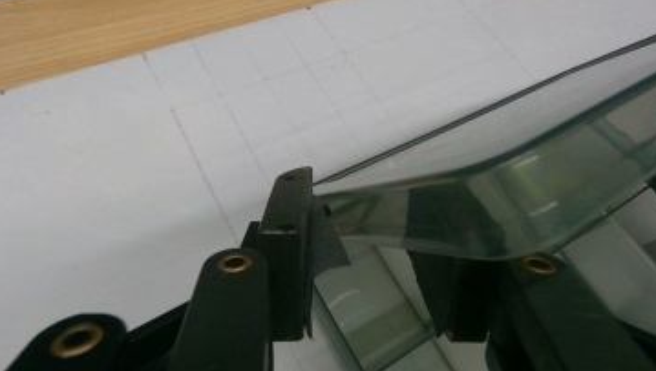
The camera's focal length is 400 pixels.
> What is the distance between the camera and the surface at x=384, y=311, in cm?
20 centimetres from the camera.
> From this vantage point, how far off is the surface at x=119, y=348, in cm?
The surface at x=119, y=348 sits about 6 centimetres away.
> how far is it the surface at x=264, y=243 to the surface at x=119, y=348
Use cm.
About 3 centimetres, straight-line.
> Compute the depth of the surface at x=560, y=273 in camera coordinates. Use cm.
I'd say 7 centimetres.
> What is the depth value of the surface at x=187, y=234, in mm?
I'd say 203 millimetres.
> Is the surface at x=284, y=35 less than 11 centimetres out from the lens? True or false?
false
